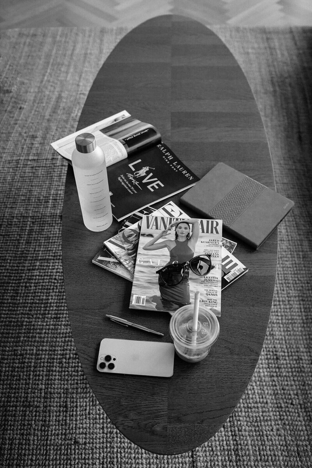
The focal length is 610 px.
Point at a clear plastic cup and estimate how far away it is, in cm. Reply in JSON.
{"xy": [190, 337], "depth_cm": 123.8}
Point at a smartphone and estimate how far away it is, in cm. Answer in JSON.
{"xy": [135, 357], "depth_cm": 128.3}
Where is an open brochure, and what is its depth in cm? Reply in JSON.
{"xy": [133, 162], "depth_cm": 163.4}
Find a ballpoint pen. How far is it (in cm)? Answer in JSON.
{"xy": [132, 325], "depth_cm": 132.0}
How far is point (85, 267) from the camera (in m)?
1.428
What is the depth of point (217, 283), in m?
1.367
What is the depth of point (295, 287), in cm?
201.1
